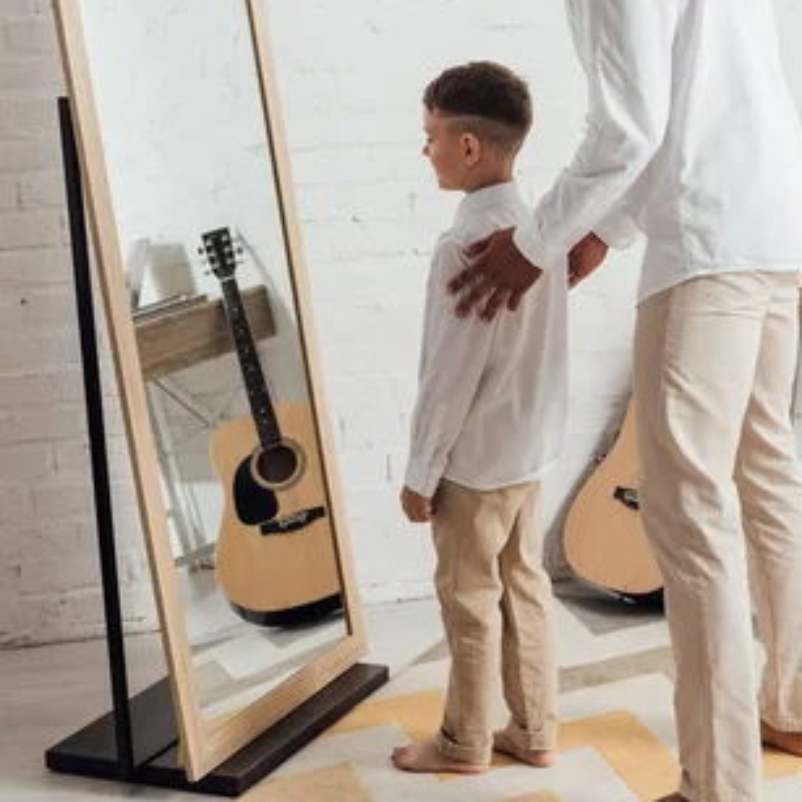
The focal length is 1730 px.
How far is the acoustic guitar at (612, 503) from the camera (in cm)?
315.4
